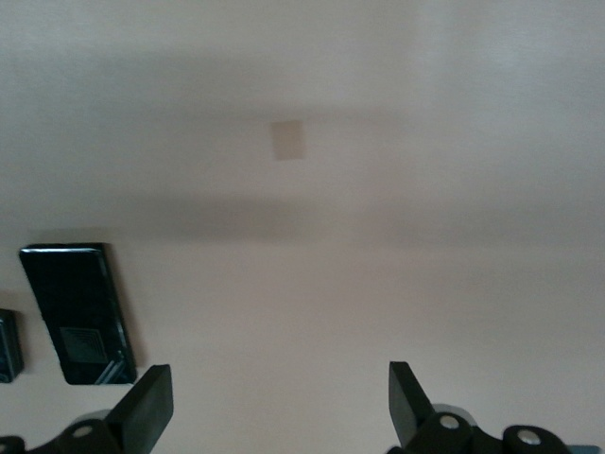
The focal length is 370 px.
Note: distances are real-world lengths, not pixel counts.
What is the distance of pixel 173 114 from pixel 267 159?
77 mm

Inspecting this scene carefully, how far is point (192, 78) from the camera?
26.3 cm

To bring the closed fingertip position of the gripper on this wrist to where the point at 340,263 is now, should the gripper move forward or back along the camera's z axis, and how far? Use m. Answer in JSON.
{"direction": "forward", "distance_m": 0.164}

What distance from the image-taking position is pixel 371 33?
9.88 inches

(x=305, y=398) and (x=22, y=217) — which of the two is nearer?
(x=22, y=217)

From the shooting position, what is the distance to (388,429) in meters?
0.422

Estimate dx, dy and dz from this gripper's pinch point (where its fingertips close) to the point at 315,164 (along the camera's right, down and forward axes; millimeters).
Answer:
(18, -115, 126)

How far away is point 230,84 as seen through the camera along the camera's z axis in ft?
0.869

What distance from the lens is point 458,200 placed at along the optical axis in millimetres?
303

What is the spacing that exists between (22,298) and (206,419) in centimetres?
22.8

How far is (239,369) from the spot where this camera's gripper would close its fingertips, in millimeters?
240

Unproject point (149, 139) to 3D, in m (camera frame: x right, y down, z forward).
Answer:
(-0.120, -0.071, 0.282)

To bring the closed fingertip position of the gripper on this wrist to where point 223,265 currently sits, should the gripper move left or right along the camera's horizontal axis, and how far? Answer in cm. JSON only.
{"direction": "left", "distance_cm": 6.3}

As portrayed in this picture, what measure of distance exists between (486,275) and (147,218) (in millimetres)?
305

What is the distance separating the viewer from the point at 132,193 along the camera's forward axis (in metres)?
0.301

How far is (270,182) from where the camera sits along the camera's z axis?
0.296 meters

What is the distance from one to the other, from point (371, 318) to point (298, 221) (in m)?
0.123

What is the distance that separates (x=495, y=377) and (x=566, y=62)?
1.000ft

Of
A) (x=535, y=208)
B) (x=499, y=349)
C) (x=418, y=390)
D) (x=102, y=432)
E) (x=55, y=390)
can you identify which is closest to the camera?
(x=102, y=432)

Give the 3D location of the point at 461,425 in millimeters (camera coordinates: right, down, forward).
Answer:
(44, 54, 101)

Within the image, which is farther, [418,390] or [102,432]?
[418,390]

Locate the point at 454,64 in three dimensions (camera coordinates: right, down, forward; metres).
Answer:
(0.106, -0.119, 0.259)

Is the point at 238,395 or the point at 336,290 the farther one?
the point at 238,395

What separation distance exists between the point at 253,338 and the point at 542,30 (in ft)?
1.130

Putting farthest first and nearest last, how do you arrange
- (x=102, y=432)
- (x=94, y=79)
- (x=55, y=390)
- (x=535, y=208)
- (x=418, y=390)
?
(x=55, y=390)
(x=535, y=208)
(x=94, y=79)
(x=418, y=390)
(x=102, y=432)

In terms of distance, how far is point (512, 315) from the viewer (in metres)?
0.353

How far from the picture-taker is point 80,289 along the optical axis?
32.9cm
